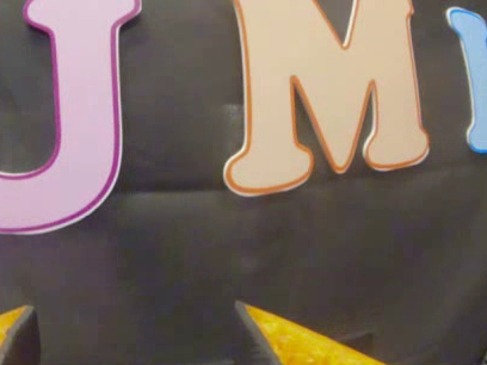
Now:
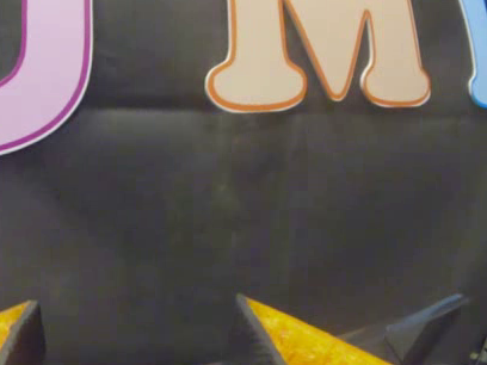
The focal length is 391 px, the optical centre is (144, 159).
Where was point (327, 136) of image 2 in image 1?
[332, 202]
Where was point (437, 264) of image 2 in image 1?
[432, 301]
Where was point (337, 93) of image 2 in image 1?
[341, 166]
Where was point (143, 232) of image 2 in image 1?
[170, 292]
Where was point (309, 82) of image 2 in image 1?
[316, 160]
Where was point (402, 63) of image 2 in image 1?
[403, 126]
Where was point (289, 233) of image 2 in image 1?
[296, 287]
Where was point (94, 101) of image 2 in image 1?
[126, 187]
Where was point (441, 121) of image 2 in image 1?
[439, 172]
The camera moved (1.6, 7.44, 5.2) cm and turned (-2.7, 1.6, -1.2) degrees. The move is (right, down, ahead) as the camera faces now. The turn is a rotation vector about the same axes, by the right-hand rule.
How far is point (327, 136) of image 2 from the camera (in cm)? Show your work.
Match in image 1: (332, 202)
Lens distortion: too large to triangulate
Depth by eye ≈ 40.3 cm
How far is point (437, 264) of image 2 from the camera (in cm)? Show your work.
Match in image 1: (432, 301)
Lens distortion: too large to triangulate
Depth by eye ≈ 45.4 cm
